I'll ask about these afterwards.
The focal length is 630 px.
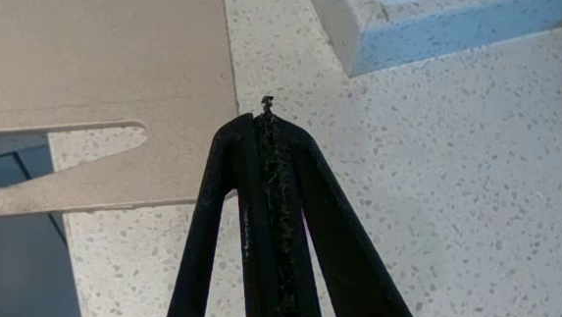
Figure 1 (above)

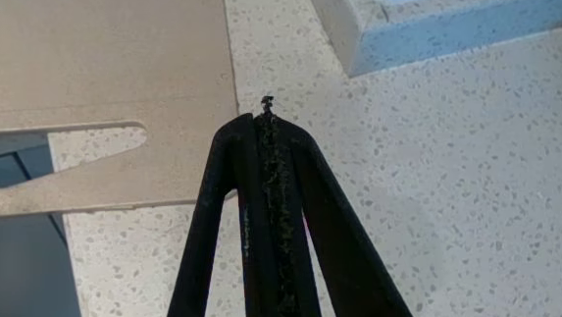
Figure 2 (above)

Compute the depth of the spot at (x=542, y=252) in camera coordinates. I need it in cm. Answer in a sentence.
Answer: The camera sees the spot at (x=542, y=252) at a depth of 32.6 centimetres.
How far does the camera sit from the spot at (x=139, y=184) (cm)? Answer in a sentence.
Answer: The distance between the camera and the spot at (x=139, y=184) comes out to 31.4 centimetres.
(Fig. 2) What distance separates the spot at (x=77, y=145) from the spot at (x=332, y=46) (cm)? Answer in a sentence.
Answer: Taking depth into account, the spot at (x=77, y=145) and the spot at (x=332, y=46) are 15.1 centimetres apart.
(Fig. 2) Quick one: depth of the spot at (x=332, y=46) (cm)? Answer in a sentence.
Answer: Relative to the camera, the spot at (x=332, y=46) sits at a depth of 36.3 centimetres.
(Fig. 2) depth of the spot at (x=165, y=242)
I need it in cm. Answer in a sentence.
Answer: The spot at (x=165, y=242) has a depth from the camera of 30.6 centimetres.
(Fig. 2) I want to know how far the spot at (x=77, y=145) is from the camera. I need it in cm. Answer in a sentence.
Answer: The camera sees the spot at (x=77, y=145) at a depth of 32.4 centimetres.
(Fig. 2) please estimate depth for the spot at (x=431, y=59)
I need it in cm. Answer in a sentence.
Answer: Looking through the camera, the spot at (x=431, y=59) is about 36.6 centimetres away.
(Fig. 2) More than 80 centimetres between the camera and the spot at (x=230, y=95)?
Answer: No.
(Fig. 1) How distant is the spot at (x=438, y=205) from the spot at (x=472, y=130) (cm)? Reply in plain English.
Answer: Straight-line distance, the spot at (x=472, y=130) to the spot at (x=438, y=205): 4.9 centimetres.
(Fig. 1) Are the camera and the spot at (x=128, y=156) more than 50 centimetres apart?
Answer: No.
